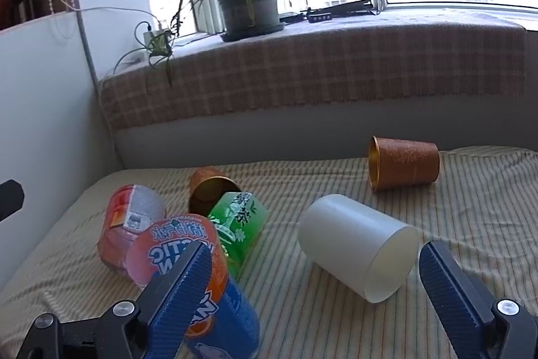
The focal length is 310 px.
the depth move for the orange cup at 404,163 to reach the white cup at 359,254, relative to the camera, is closer
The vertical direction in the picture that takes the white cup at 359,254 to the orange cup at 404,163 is up.
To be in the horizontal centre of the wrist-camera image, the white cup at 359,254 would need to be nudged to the left.
